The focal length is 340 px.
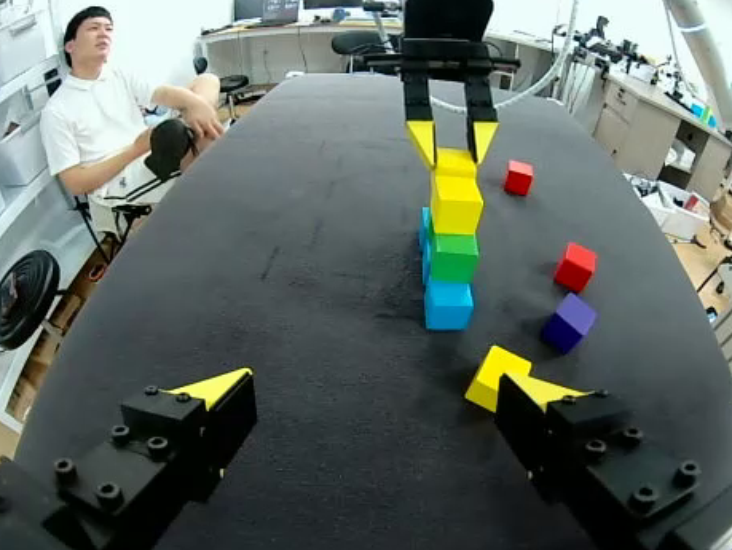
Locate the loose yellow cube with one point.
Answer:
(496, 377)

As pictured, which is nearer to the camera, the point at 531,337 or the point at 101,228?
the point at 531,337

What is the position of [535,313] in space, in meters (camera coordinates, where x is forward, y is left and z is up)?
(0.259, -0.143, -0.034)

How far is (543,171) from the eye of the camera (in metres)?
0.420

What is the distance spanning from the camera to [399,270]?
0.958ft

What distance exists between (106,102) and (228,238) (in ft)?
3.605

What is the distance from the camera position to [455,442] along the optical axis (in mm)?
192

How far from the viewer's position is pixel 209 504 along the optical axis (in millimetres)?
157

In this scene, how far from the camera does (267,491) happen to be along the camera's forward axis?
0.551 ft

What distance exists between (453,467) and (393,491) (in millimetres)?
41

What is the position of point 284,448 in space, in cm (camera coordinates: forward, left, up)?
(18.9, 5.2, -11.1)

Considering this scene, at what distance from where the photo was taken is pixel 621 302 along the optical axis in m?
0.263

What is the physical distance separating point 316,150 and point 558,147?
407mm

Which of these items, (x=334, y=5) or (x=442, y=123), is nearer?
(x=442, y=123)

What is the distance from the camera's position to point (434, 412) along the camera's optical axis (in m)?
0.208

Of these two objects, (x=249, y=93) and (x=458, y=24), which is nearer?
(x=458, y=24)

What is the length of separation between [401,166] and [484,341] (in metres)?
0.256

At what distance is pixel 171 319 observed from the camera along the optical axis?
9.76 inches
